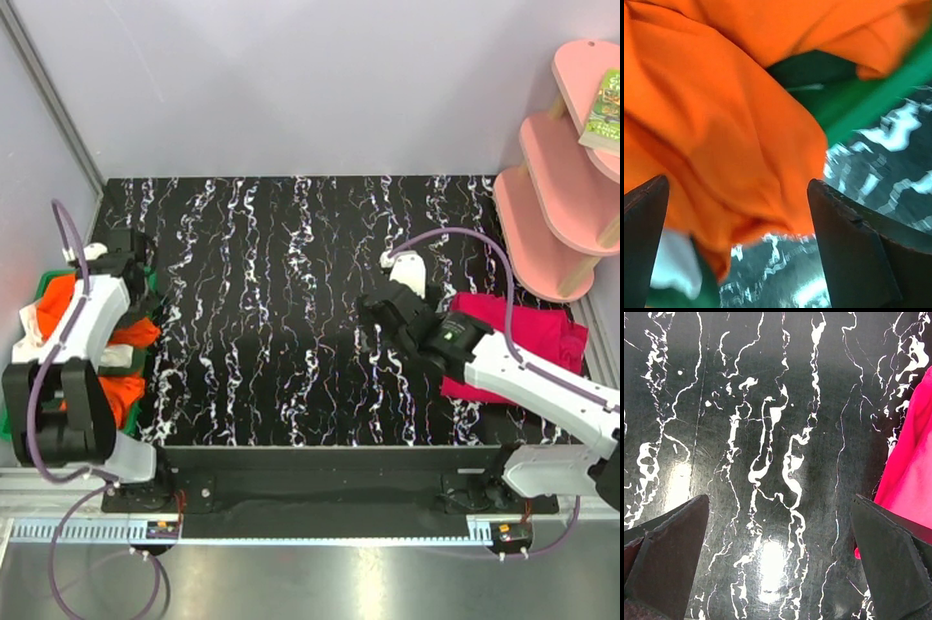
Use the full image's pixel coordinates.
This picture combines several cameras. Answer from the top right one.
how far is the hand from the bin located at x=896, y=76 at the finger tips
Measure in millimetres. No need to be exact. About 107 millimetres
